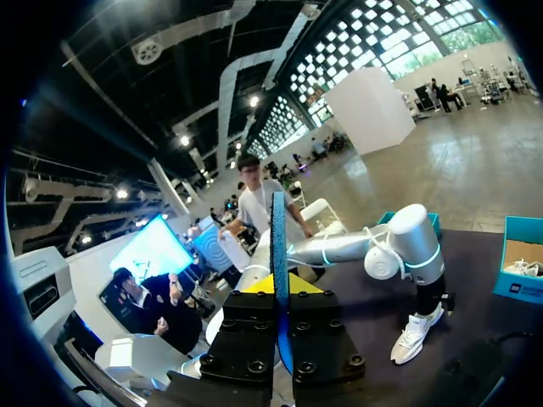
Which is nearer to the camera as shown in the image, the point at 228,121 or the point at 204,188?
the point at 228,121

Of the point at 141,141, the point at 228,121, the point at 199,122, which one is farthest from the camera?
the point at 228,121

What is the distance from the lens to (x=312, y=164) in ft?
25.396

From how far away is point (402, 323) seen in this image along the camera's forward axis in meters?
0.487

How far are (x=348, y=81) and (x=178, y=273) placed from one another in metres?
6.537

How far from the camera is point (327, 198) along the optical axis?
14.970 ft

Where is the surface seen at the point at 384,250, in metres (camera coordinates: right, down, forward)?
(0.234, 0.097, 0.358)

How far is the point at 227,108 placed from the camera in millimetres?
5926

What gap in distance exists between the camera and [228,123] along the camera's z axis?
6.570 meters

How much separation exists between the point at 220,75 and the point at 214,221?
470.4cm

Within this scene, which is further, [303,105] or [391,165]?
[303,105]

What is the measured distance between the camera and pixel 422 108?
193.99 inches

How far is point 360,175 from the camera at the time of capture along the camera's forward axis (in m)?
4.495

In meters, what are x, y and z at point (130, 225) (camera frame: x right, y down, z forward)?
(-6.441, 0.738, 5.439)

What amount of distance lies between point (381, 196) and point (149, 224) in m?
3.646

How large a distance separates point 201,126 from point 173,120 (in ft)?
4.660

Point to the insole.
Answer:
(279, 242)

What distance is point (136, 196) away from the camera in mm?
5374
